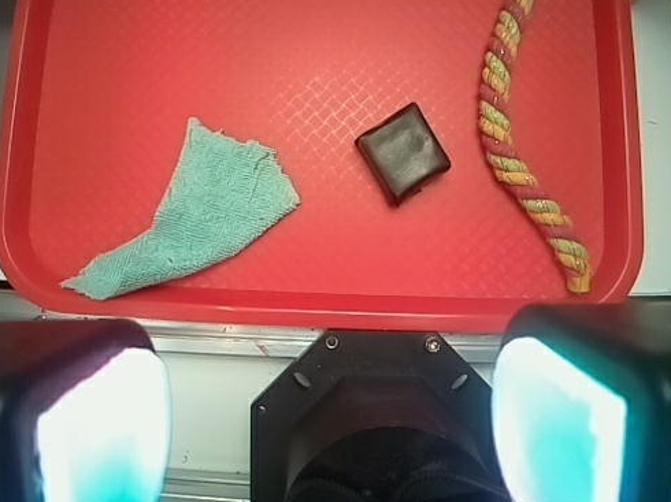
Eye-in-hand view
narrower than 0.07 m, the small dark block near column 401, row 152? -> Yes
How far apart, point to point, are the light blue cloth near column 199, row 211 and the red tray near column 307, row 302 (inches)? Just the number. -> 3.4
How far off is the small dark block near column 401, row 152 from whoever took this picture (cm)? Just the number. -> 26.3
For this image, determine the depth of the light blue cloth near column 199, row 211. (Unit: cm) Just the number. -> 27.5
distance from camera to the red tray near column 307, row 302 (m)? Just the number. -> 0.270
